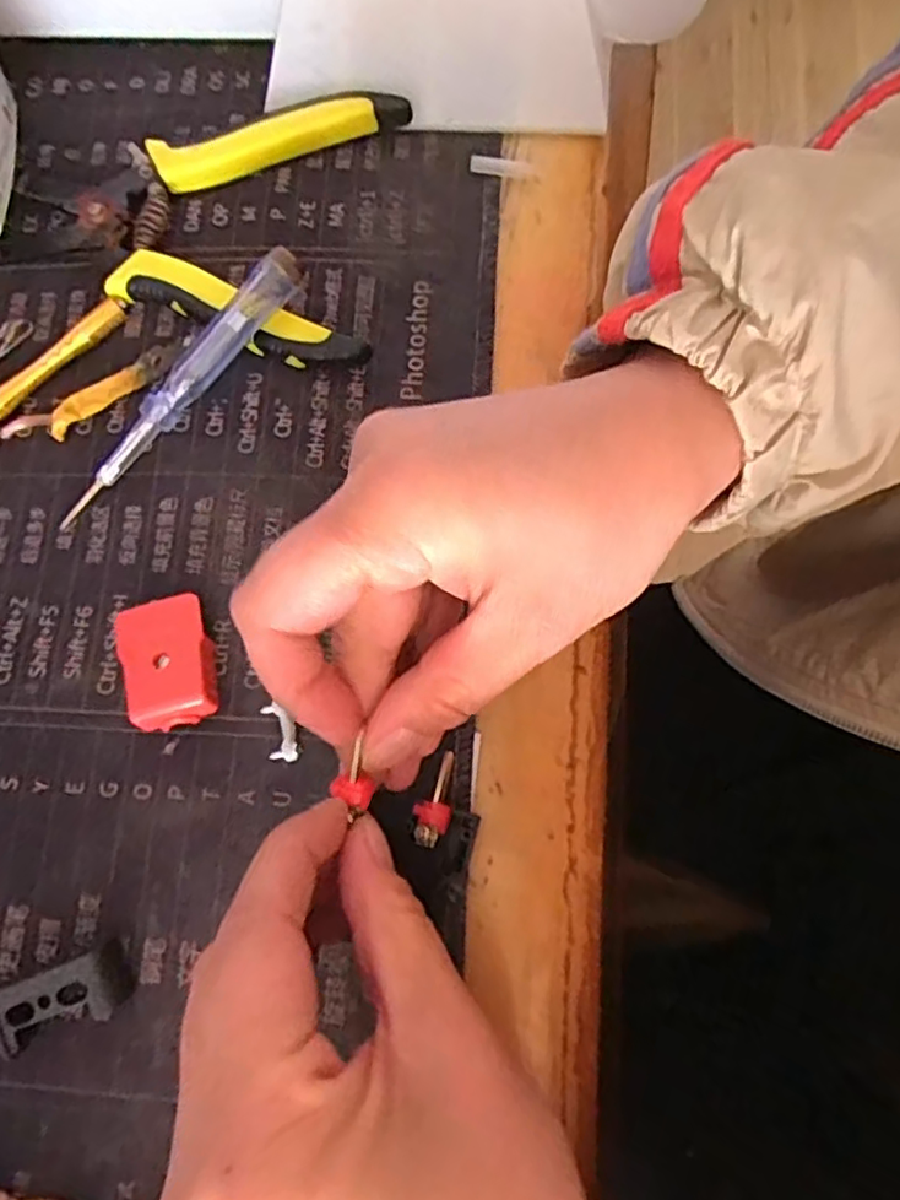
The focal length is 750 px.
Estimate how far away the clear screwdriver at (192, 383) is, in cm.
26.4
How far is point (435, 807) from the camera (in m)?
0.225
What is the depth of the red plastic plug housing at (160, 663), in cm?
24.7
